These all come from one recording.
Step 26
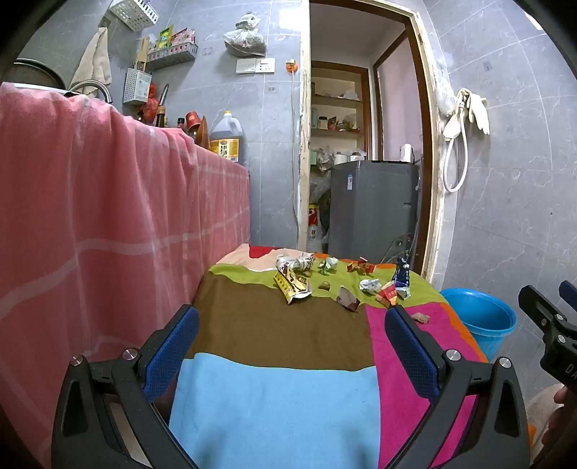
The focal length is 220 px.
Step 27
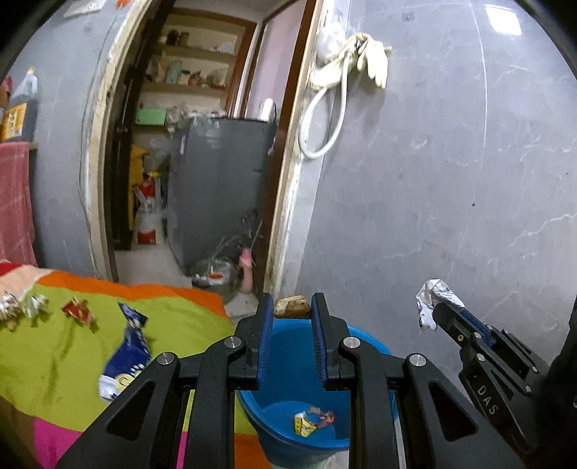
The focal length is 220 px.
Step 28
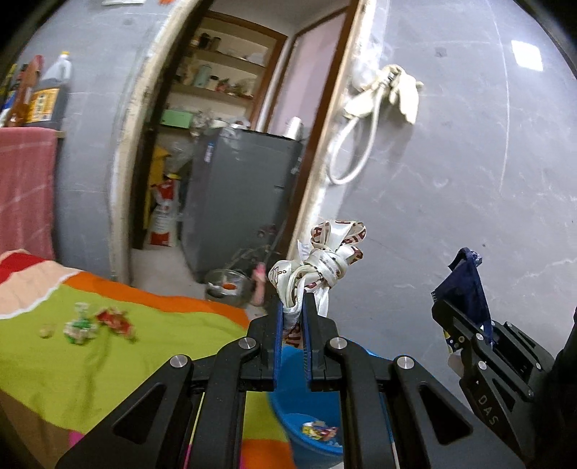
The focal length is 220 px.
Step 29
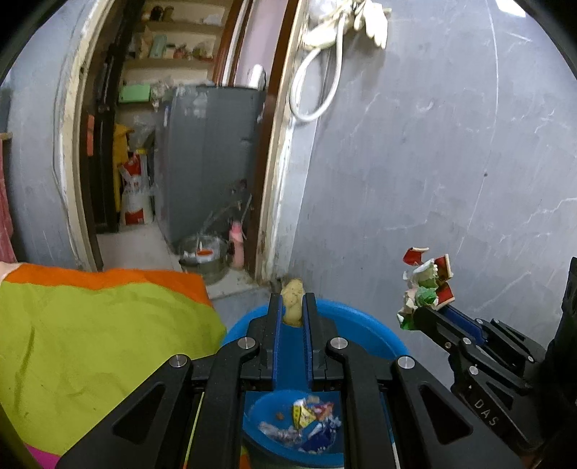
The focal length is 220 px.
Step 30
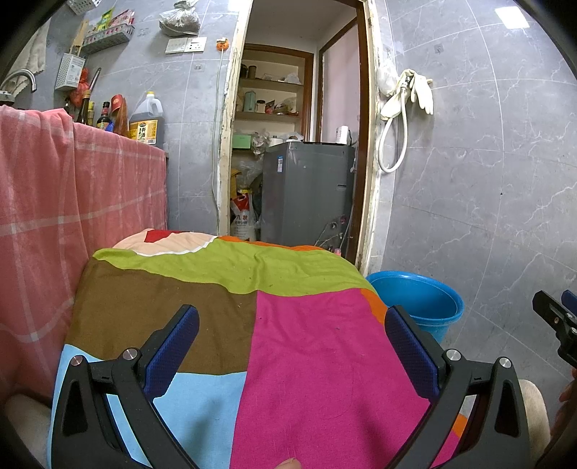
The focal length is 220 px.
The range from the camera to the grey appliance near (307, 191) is one hundred thirty-two centimetres.
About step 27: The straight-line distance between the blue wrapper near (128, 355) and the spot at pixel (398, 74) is ninety-two centimetres.
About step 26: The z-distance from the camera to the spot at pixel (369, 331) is twenty-eight centimetres.
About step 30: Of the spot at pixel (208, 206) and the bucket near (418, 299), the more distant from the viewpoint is the spot at pixel (208, 206).
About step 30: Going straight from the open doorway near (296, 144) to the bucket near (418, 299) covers one hundred four centimetres.
